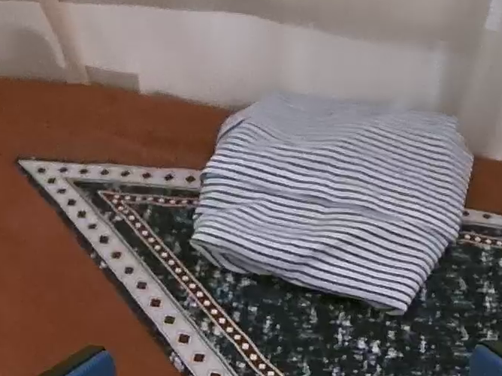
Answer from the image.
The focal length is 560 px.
How wide is the striped shirt from the gripper's point of view?
22.0 cm.

